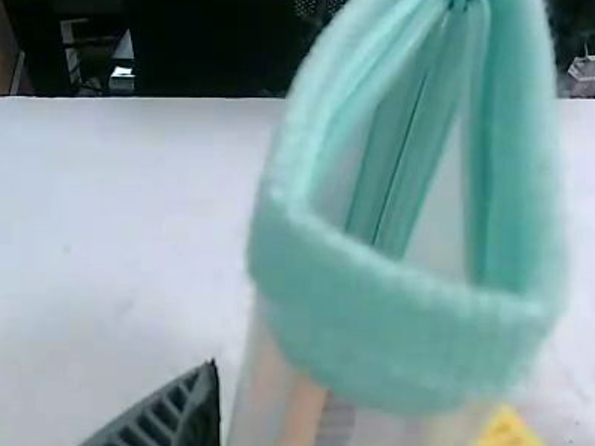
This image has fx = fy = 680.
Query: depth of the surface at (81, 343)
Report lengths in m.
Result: About 0.312 m.
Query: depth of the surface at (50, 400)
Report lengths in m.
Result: About 0.286 m.
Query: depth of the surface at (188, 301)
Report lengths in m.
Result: About 0.338 m.
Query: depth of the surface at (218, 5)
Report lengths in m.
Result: About 0.599 m.
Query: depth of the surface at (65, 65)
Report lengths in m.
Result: About 1.614 m.
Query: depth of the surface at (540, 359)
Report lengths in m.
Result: About 0.327 m.
